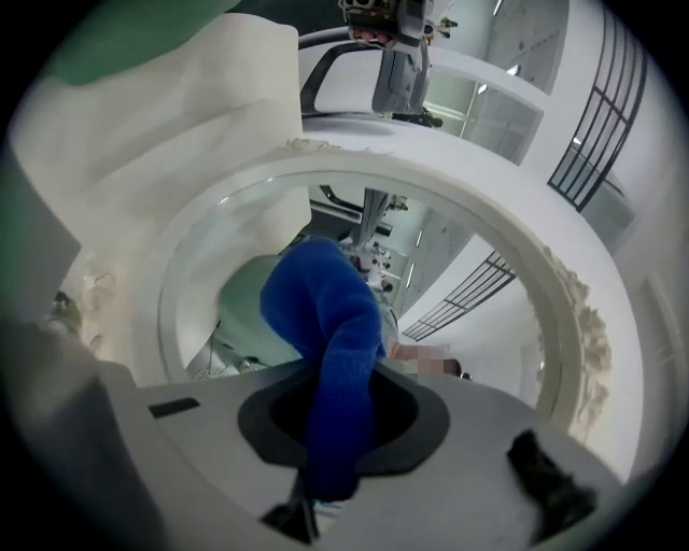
Which sits further from the lens, pixel (468, 186) or pixel (261, 335)?
pixel (261, 335)
Please report how much more distance separates the camera from pixel (357, 235) than from pixel (275, 183). Use metres. Leave out the unit.
0.713
Report the depth value at pixel (262, 259). Use metres. Leave out the unit.
0.595
How long would a straight line from pixel (468, 186) to pixel (275, 183) be in metres? Leave out the unit.
0.372
What depth would a depth sensor at the camera report for pixel (353, 400) in metres? Leave out the unit.
0.069
